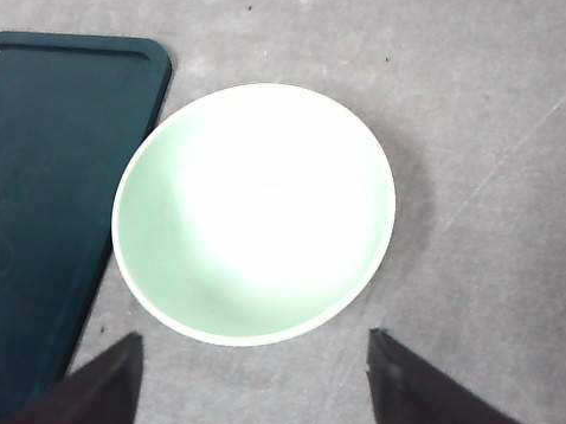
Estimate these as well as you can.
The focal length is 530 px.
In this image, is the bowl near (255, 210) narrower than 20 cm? yep
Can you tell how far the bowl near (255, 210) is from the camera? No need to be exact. about 32 cm
